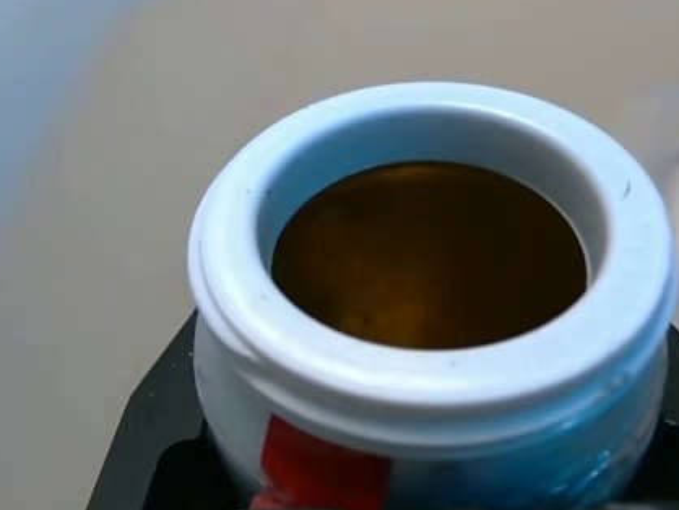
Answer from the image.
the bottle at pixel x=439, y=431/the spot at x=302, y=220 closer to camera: bottle at pixel x=439, y=431
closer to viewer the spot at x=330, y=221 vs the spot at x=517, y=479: spot at x=517, y=479
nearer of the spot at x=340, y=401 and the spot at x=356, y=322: spot at x=340, y=401
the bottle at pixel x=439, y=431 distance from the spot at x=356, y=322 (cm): 3.6
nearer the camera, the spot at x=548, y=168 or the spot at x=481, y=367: spot at x=481, y=367
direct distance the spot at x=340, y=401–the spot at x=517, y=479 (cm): 2.1
